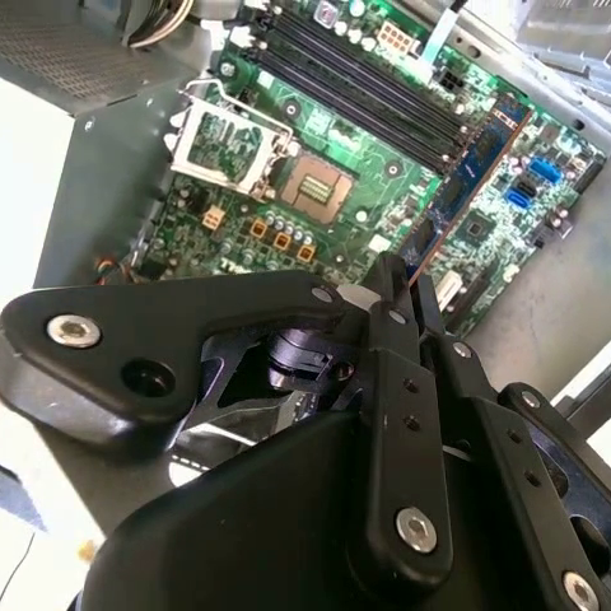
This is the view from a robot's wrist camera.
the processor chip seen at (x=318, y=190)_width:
0.039 metres
